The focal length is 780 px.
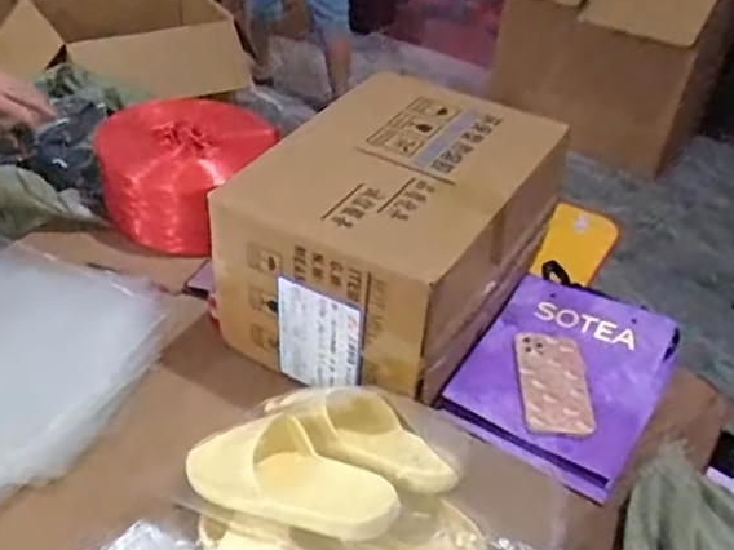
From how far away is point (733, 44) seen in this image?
1911mm

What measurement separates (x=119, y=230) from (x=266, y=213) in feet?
1.273

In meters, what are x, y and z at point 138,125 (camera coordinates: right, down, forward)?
(-0.332, -0.217, 1.118)

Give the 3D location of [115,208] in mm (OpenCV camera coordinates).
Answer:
(-361, -96, 1099)

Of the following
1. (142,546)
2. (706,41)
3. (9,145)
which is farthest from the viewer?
(706,41)

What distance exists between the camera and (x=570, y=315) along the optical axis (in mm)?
1010

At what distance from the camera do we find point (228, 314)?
93.1 centimetres

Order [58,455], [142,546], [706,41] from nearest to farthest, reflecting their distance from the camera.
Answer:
[142,546] → [58,455] → [706,41]

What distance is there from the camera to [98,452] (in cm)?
82.6

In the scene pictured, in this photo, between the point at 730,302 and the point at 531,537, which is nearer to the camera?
the point at 531,537

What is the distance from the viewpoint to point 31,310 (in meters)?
0.928

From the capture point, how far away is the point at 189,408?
2.865 ft

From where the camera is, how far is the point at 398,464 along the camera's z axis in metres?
0.747

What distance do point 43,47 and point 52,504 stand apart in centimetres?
134.6

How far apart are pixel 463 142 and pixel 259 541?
511 millimetres

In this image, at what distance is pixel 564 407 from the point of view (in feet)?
2.962

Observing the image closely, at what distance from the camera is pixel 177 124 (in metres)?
1.130

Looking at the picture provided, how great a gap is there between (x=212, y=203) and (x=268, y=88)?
69.64 inches

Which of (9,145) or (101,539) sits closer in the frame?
(101,539)

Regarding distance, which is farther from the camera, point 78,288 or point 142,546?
point 78,288

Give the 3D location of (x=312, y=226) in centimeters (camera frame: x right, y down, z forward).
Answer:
(-5.7, -5.0, 80.2)

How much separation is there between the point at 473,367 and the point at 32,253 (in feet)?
1.931
